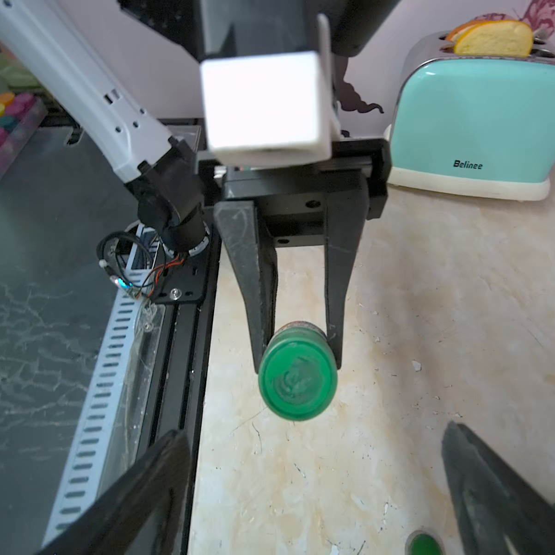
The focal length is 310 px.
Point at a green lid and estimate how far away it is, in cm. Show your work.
Location: (299, 368)
Opposite edges: (259, 371), (336, 371)
Span in the image = 336 - 259 = 77 px
Actual span ≈ 3.2 cm
Depth = focal length * actual span / span in the image = 310 * 3.2 / 77 = 12.9 cm
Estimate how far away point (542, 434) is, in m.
0.354
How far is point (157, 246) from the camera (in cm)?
47.2
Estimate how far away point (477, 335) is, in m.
0.419
